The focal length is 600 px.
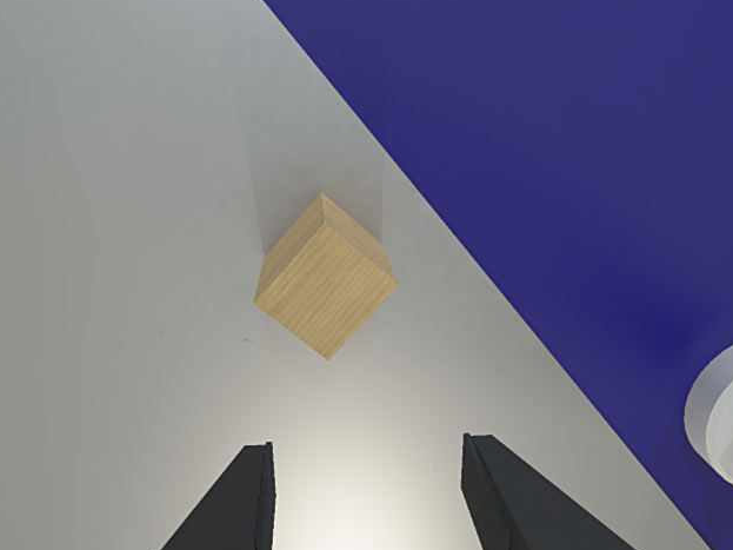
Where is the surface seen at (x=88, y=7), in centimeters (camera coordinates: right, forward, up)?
(-12.1, 25.6, 11.7)

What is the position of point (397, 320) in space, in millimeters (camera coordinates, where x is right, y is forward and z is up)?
(16, 317, -24)

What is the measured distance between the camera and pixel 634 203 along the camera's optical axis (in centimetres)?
31.1

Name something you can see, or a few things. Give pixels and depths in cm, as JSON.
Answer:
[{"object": "block", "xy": [325, 277], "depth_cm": 24.0}]

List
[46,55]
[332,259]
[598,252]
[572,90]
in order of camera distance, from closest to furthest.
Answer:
[332,259] → [46,55] → [572,90] → [598,252]

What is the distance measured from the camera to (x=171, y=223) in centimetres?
28.9

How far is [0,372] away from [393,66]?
0.834 feet

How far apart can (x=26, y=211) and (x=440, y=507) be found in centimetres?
27.7

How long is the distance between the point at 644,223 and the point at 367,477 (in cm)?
20.2

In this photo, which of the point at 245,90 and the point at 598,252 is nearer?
the point at 245,90

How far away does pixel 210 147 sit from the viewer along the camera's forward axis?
0.280 metres

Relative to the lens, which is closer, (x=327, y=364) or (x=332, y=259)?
(x=332, y=259)

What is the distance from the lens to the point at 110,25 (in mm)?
259

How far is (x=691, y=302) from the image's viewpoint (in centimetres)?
33.1

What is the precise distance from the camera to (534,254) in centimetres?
31.5

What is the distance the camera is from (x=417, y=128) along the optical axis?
0.288 metres

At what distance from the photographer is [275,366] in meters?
0.319

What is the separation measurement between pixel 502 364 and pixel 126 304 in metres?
0.201
